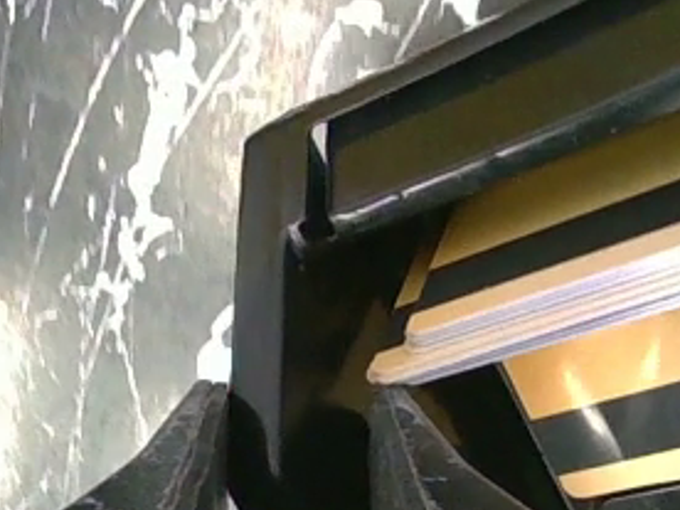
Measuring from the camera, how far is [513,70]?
0.125 meters

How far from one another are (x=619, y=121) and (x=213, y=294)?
0.130 m

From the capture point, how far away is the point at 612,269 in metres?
0.121

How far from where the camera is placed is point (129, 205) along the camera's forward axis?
0.224 meters

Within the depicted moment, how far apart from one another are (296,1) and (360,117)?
2.27 inches

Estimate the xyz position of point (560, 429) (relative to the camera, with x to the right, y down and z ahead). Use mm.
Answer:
(39, 31, 171)

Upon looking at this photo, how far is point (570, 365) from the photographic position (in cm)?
16.5

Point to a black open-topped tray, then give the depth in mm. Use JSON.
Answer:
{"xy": [627, 50], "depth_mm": 114}

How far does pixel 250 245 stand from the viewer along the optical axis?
14.4cm

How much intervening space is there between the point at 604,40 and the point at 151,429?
17.1 centimetres

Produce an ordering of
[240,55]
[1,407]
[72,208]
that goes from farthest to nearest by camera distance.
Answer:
[1,407], [72,208], [240,55]

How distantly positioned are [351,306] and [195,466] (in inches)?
1.87

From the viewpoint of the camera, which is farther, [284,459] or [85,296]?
[85,296]

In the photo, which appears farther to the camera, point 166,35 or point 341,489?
point 166,35

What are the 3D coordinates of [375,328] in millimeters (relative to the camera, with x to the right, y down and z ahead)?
(5, 12, 150)

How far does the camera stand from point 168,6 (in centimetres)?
20.0

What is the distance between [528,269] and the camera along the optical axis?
5.15 inches

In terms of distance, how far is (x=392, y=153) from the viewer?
13.4cm
